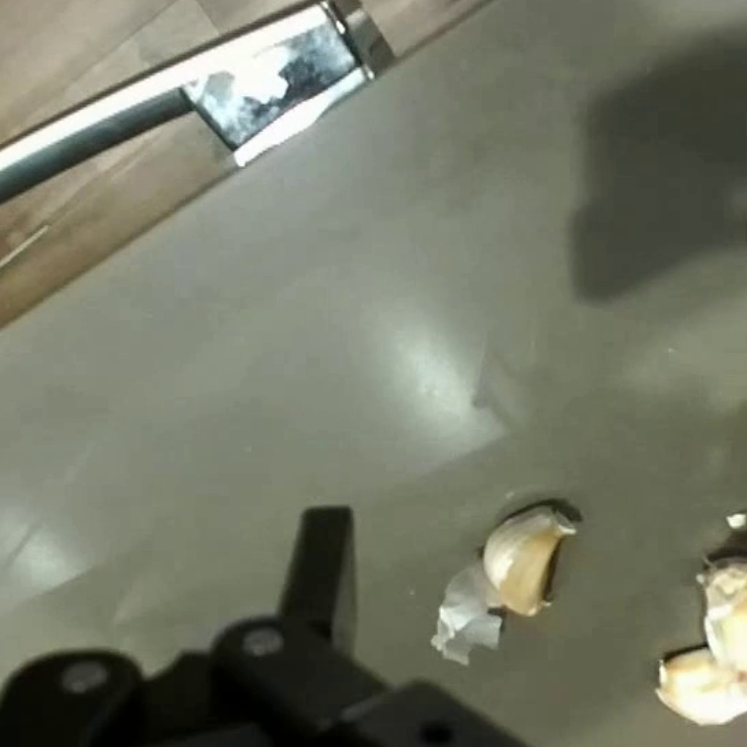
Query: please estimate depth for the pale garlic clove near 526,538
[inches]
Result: 10.2 inches
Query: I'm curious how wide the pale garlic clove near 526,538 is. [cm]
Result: 1.8 centimeters
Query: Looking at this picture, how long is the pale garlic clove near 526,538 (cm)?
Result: 2.8 centimeters
